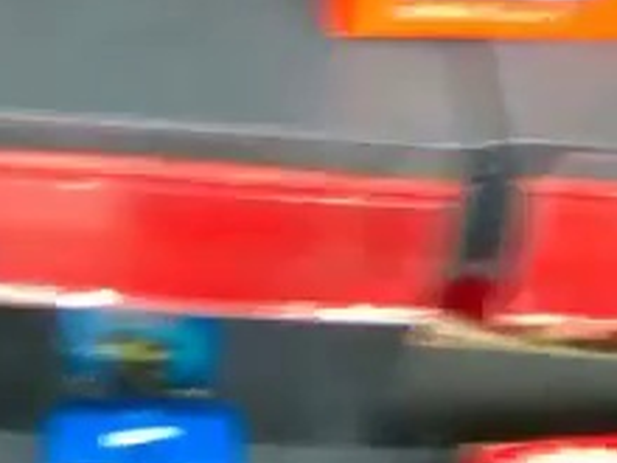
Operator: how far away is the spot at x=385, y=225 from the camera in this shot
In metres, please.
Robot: ~0.234 metres.
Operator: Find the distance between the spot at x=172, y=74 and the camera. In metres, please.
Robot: ~0.234 metres.
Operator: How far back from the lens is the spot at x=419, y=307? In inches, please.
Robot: ~9.8 inches.
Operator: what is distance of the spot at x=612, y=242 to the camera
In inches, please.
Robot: ~9.5 inches.
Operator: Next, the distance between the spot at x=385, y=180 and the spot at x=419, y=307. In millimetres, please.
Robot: ~41 millimetres.
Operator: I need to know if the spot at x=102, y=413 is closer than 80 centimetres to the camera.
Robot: Yep.
